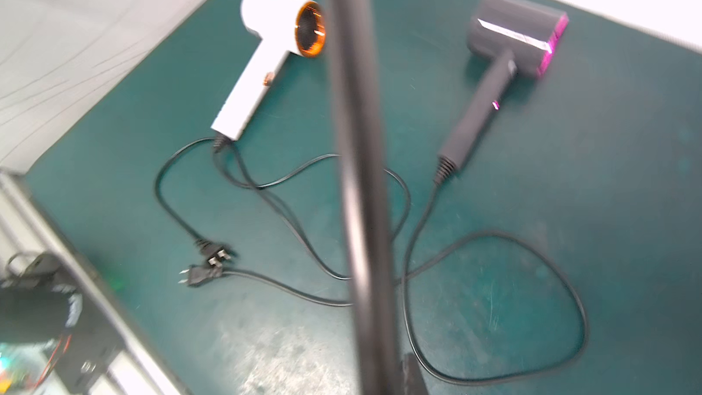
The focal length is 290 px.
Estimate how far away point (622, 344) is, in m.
0.308
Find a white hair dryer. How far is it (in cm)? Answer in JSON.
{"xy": [283, 18], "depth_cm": 43.9}
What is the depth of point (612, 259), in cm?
33.7
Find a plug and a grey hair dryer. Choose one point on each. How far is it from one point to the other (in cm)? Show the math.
Plug: pixel (202, 274), depth ≈ 38.1 cm
Grey hair dryer: pixel (514, 32), depth ≈ 38.7 cm
Difference across the image ≈ 50.6 cm
Depth difference = 38.7 - 38.1 = 0.6 cm
Total distance = √(difference across the image² + depth difference²) = √(50.6² + 0.6²) = 50.6 cm
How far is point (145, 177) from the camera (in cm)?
45.8
